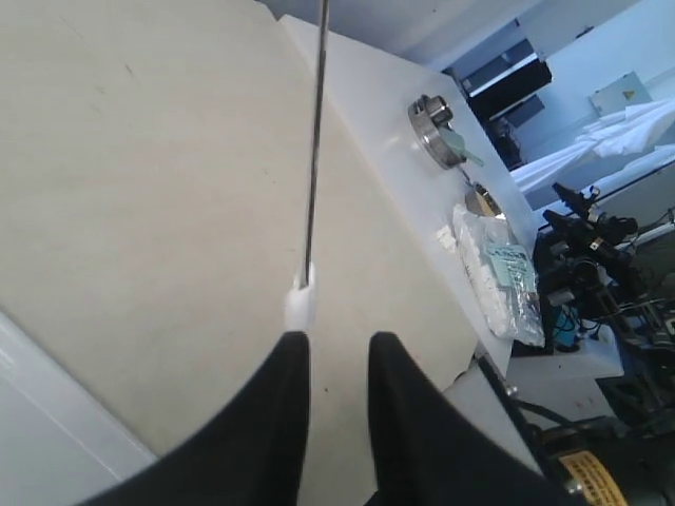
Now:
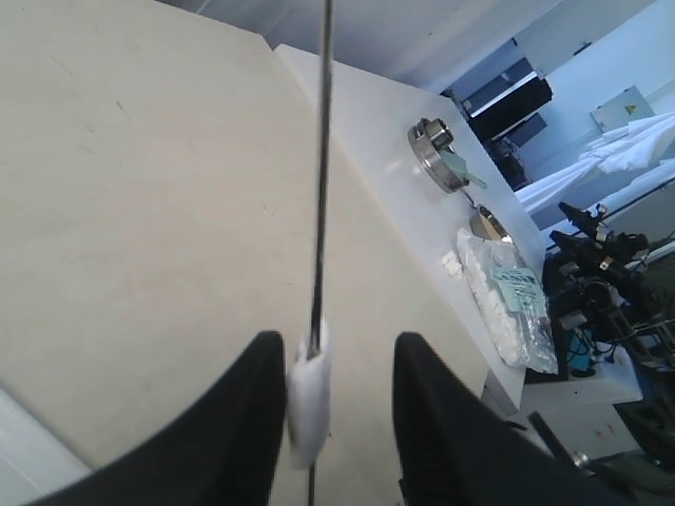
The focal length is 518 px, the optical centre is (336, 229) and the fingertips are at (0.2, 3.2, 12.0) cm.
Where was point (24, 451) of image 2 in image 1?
[46, 390]
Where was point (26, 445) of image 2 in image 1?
[46, 383]
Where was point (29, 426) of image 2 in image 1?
[50, 367]
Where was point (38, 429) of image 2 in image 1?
[59, 371]
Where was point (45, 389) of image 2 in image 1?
[64, 335]
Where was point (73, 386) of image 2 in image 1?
[90, 334]
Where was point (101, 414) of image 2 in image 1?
[116, 361]
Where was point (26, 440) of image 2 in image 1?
[46, 379]
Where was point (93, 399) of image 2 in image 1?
[108, 346]
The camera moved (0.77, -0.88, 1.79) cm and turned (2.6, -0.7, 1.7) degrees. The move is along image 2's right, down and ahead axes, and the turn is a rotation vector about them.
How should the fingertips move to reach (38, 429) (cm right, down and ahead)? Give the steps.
In image 1: (59, 371)
Lens distortion: small
Without the rotation = (59, 371) rotated by (-2.6, 0.7, -1.7) degrees = (68, 404)
Parallax in x = 68 - 38 = 30 px
Pixels from centre = 68 - 336 = -268 px
Depth = (focal length * move right - pixels from centre * move ahead) / parallax = (518 * 0.77 - (-268) * 1.79) / 30 = (398.86 - (-479.72)) / 30 = 878.58 / 30 = 29.3 cm
Right of the camera ≈ -16.6 cm
Down from the camera ≈ 11.2 cm
Offset = (right, down, depth) - fingertips = (-16.6, 11.2, 29.3) - (0.2, 3.2, 12.0) = (-16.8, 8.0, 17.3) cm
Is that point where the fingertips would close? no
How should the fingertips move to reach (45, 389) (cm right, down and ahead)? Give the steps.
In image 1: (64, 335)
Lens distortion: small
Without the rotation = (64, 335) rotated by (-2.6, 0.7, -1.7) degrees = (73, 367)
Parallax in x = 73 - 45 = 28 px
Pixels from centre = 73 - 336 = -263 px
Depth = (focal length * move right - pixels from centre * move ahead) / parallax = (518 * 0.77 - (-263) * 1.79) / 28 = (398.86 - (-470.77)) / 28 = 869.63 / 28 = 31.1 cm
Right of the camera ≈ -17.2 cm
Down from the camera ≈ 9.5 cm
Offset = (right, down, depth) - fingertips = (-17.2, 9.5, 31.1) - (0.2, 3.2, 12.0) = (-17.4, 6.3, 19.1) cm
Is that point where the fingertips would close? no
